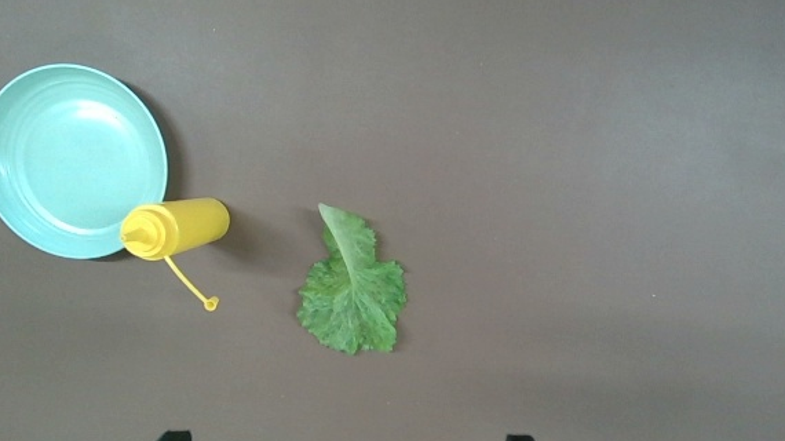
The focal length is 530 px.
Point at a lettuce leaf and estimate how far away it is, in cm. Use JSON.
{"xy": [351, 285], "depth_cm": 56.4}
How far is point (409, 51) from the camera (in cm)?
54.5
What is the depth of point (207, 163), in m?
0.568
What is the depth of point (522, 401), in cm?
59.8
